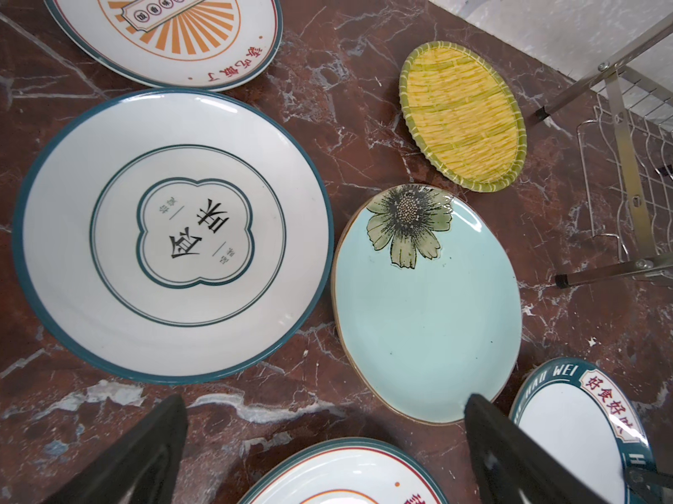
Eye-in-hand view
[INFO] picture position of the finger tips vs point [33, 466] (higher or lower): higher
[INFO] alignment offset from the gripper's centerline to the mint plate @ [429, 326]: 0.096 m right, 0.089 m down
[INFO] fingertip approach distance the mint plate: 0.143 m
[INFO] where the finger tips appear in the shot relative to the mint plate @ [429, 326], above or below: below
